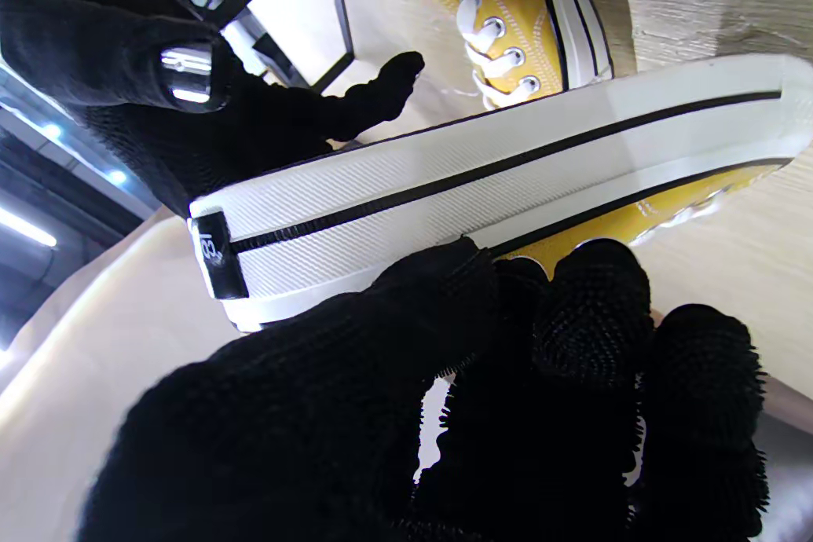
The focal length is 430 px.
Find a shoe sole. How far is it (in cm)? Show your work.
Position in the image: (587, 136)
Edges: (491, 112), (530, 242)
Size in the image = √((530 - 491)² + (242 - 112)²) = 136 px
Physical size ≈ 4.0 cm
Distance from the camera = focal length · physical size / size in the image = 430 · 4.0 / 136 = 12.6 cm
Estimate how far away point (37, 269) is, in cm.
337.2
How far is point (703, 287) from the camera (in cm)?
36.3
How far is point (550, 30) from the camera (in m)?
0.211
